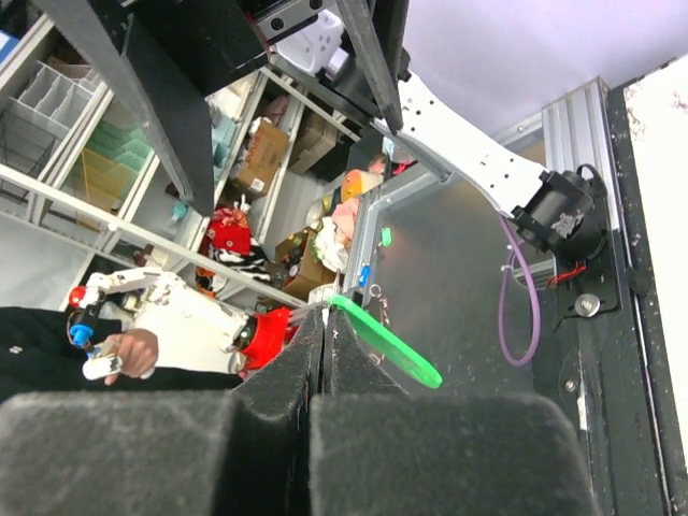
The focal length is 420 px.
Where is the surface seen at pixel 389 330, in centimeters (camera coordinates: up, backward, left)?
(-13.3, -80.2, -8.1)

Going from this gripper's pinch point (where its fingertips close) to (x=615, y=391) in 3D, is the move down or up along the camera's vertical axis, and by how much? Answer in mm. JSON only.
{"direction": "down", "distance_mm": 125}

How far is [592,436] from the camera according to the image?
18.01 inches

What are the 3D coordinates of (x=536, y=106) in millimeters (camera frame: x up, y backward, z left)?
(267, -728, -330)

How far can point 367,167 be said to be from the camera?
255.5 cm

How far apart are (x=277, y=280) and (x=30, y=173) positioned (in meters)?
1.165

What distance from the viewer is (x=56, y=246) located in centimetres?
212.1

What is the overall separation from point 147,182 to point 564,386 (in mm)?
1924

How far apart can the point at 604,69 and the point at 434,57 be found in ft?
0.849

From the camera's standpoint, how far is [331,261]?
211.8cm

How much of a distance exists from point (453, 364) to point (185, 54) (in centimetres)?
57.8

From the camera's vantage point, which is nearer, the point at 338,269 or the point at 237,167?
the point at 338,269

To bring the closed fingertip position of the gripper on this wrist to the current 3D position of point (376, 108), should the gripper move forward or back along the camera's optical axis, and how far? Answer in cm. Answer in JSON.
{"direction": "forward", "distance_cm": 30.6}

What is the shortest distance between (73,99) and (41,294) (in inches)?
37.07

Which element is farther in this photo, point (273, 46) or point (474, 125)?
point (474, 125)

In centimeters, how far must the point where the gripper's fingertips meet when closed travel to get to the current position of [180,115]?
10.3

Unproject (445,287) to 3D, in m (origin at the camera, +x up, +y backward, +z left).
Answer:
(-0.047, -0.735, -0.172)

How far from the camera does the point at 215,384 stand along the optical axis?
1.140 meters

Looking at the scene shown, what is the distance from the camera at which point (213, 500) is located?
0.035 m

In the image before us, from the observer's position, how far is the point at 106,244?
202.3 cm

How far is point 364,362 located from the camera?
93mm

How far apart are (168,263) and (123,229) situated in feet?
1.146

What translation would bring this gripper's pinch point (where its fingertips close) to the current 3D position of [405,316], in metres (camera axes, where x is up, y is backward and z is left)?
(-0.085, -0.636, -0.115)

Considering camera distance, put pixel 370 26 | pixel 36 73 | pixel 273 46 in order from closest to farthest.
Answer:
pixel 370 26 < pixel 273 46 < pixel 36 73

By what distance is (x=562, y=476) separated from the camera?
2.9 cm

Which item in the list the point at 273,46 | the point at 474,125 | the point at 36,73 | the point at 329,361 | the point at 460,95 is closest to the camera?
the point at 329,361
